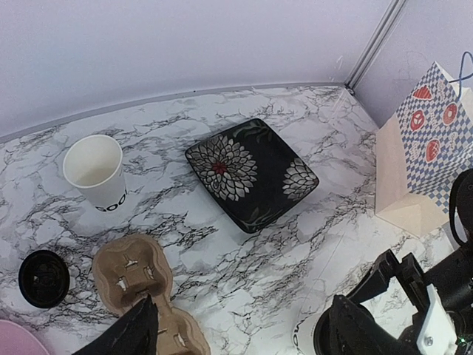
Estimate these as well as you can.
The lateral move that lines the hand up with the black floral square plate located at (x=255, y=177) is 2.4 centimetres right.
Moving straight along its axis, the tool tip reaches the level of the black floral square plate located at (x=255, y=177) after 35.8 centimetres.
